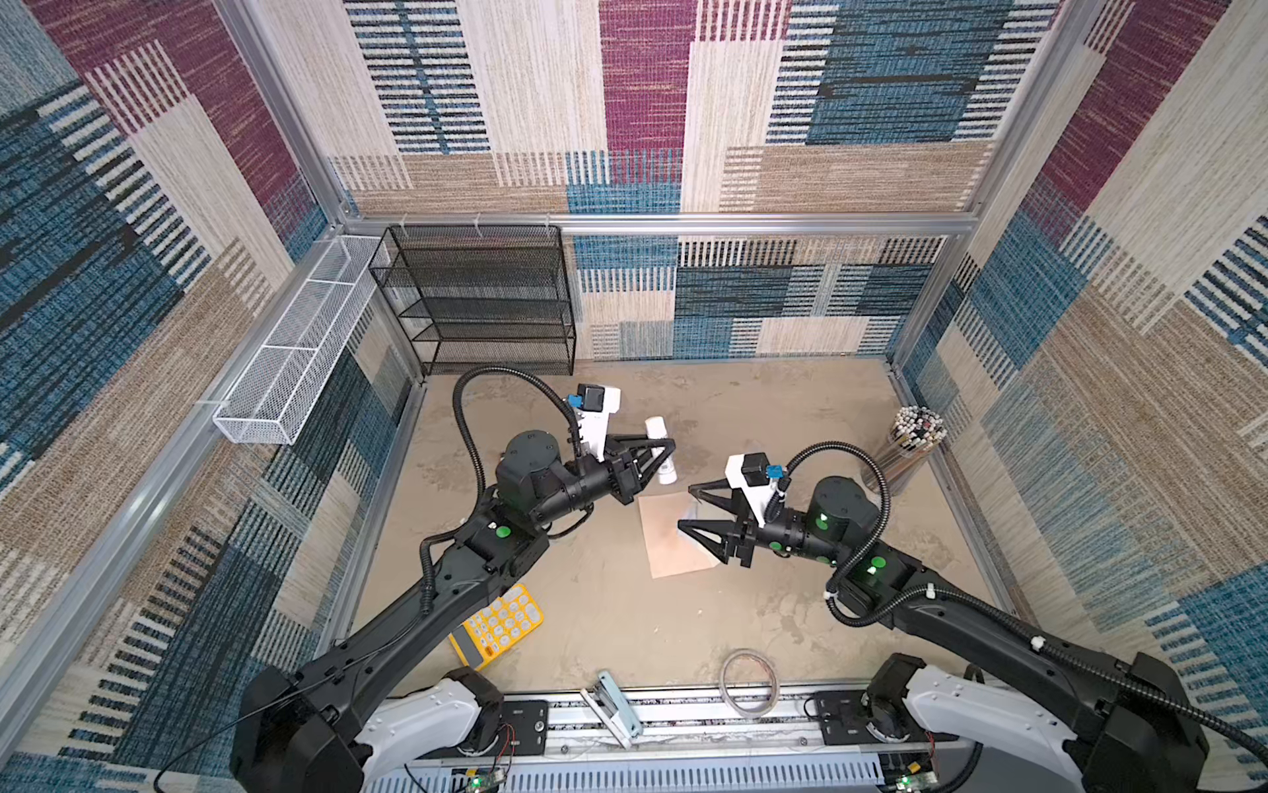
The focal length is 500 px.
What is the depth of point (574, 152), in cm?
86.6
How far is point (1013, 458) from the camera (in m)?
0.893
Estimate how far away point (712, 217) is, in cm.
96.9
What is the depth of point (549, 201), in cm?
94.2
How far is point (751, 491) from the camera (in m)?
0.598
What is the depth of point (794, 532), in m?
0.617
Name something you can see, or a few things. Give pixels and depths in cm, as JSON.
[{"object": "cup of pencils", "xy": [916, 431], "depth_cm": 86.3}, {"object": "black wire shelf rack", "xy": [472, 296], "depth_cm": 111.7}]
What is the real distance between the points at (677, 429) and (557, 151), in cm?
58.9
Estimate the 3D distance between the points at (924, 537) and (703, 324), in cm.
63.6
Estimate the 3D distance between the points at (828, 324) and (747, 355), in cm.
20.2
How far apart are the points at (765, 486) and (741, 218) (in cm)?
59.6
